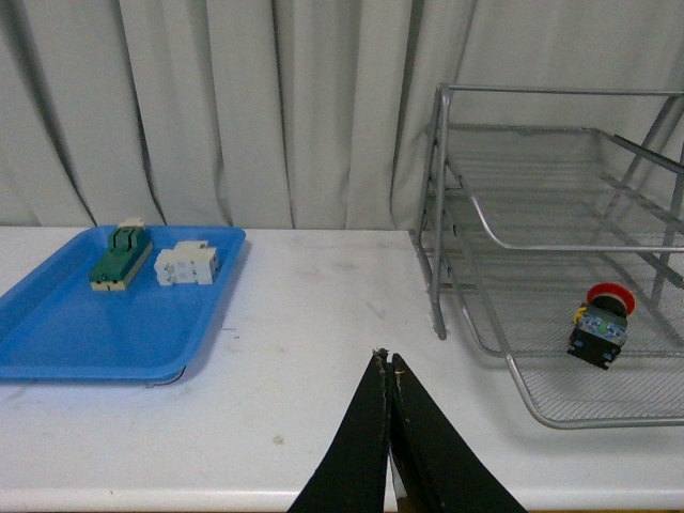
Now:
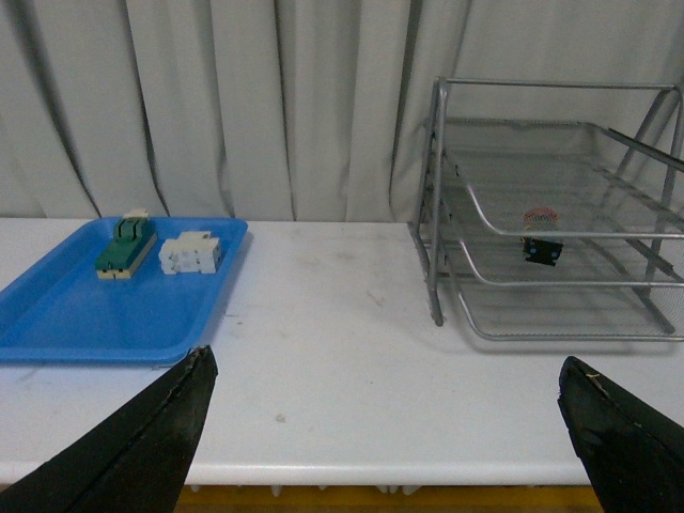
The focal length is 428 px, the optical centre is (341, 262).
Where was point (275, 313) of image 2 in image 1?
[273, 327]
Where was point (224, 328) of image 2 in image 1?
[221, 343]
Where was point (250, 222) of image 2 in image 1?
[248, 231]
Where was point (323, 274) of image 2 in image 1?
[322, 285]
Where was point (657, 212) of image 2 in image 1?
[667, 222]
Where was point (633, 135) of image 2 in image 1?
[640, 142]
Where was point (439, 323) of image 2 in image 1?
[442, 336]
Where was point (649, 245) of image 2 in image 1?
[657, 256]
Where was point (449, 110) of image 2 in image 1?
[452, 117]
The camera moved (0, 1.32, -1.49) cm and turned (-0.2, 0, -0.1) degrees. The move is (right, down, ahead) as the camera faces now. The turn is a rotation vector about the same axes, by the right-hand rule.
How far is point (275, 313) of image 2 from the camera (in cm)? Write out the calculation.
Match in image 1: (273, 327)
Lens distortion: small
With the camera's turn undone = (273, 327) rotated by (0.2, 0, 0.1) degrees = (273, 325)
Disparity in y = 325 - 313 = 12 px
Pixels from centre = 325 - 262 = 63 px
Depth = (focal length × move down - pixels from centre × move ahead) / disparity = (428 × 1.32 - 63 × (-1.49)) / 12 = (564.96 - (-93.87)) / 12 = 658.83 / 12 = 54.9 cm
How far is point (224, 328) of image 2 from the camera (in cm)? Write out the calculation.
Match in image 1: (221, 343)
Lens distortion: small
With the camera's turn undone = (221, 343) rotated by (0.2, 0, 0.1) degrees = (221, 341)
Disparity in y = 341 - 328 = 13 px
Pixels from centre = 341 - 262 = 79 px
Depth = (focal length × move down - pixels from centre × move ahead) / disparity = (428 × 1.32 - 79 × (-1.49)) / 13 = (564.96 - (-117.71)) / 13 = 682.67 / 13 = 52.5 cm
